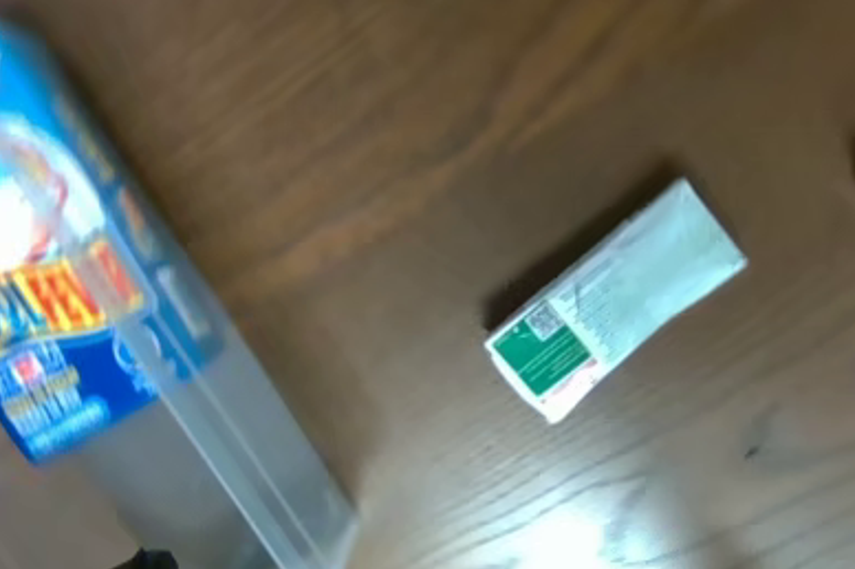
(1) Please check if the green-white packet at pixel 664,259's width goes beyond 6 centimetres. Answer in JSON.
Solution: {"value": false}
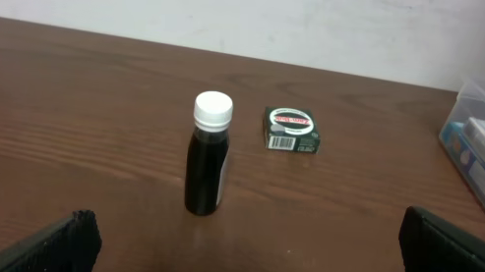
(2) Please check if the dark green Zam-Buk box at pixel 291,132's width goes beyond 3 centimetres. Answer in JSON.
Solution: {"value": true}
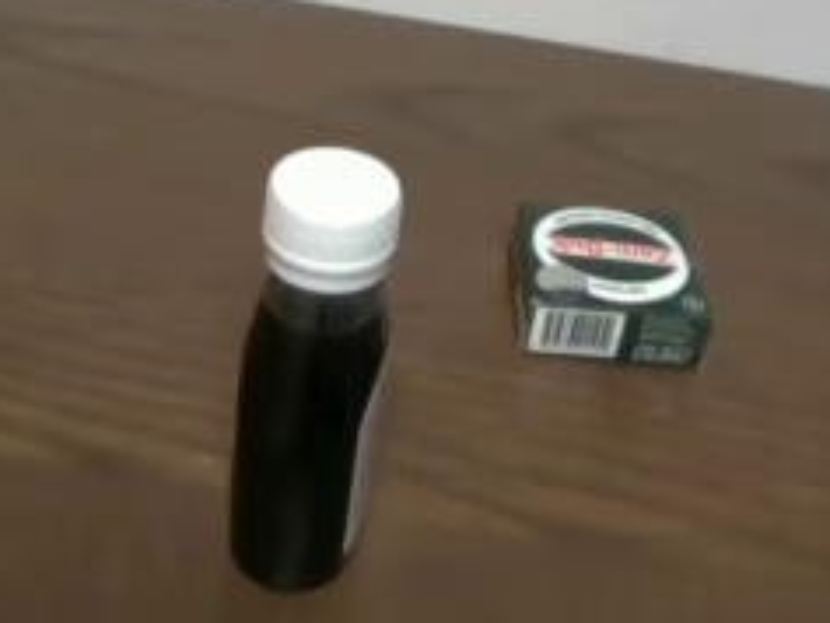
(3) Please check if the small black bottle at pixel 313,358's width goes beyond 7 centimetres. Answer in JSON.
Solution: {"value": false}
